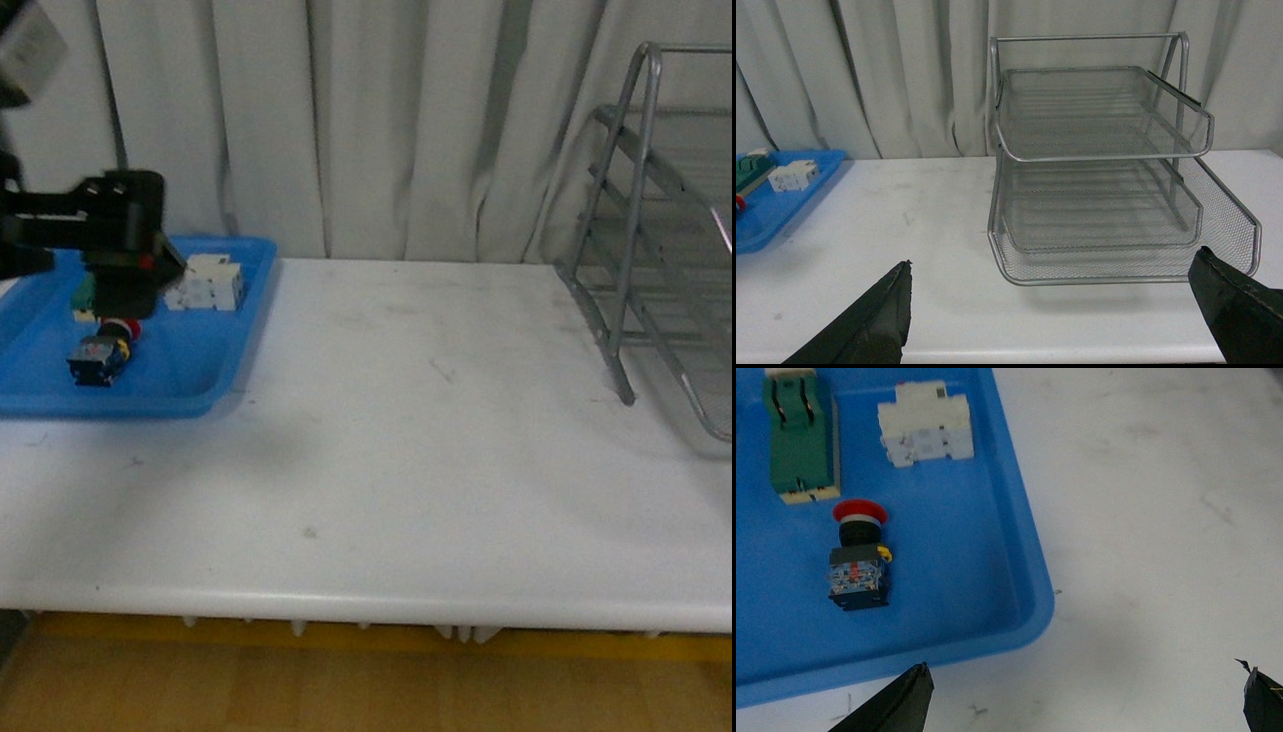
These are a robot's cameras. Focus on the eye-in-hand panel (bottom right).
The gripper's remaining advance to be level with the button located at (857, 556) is 6.5 in.
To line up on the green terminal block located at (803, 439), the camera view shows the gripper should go up.
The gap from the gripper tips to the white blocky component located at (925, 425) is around 11.5 in.
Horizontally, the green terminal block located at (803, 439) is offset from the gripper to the left.
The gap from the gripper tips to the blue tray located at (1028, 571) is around 7.2 in.
